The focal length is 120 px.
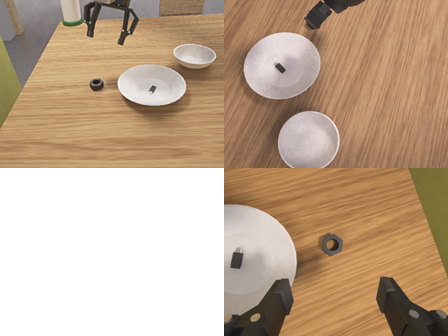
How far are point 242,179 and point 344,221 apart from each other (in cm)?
17.9

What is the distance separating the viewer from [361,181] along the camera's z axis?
0.772ft

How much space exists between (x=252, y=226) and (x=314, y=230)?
94 mm

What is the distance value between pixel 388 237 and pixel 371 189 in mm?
98

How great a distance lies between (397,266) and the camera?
0.778 feet

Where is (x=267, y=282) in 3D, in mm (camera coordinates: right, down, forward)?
(-106, 48, 194)

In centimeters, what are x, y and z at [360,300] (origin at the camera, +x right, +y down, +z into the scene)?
(4.2, 8.6, 22.1)

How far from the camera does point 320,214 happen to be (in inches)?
8.61

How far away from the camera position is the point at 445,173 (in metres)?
0.454

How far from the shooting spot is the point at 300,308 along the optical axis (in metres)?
0.204

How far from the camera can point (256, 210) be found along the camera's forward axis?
17.9cm

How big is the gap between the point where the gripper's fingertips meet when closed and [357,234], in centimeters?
14.5

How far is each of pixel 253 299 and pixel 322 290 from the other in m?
0.103

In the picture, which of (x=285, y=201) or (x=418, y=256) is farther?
(x=418, y=256)

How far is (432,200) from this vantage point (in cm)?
53.1

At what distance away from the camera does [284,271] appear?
0.190 meters

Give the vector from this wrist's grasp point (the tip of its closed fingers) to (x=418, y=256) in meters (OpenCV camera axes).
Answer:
(0.164, -0.021, 0.143)

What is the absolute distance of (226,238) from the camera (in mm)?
189

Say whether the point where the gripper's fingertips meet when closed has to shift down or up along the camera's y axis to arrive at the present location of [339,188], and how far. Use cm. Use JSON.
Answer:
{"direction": "up", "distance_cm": 14.6}

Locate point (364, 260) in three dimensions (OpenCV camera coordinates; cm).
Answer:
(5.2, 1.6, 22.7)

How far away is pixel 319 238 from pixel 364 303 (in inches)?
5.50

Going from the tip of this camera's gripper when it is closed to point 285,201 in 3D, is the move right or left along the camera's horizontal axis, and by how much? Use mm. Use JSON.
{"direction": "left", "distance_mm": 85}

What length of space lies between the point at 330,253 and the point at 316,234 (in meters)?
0.045
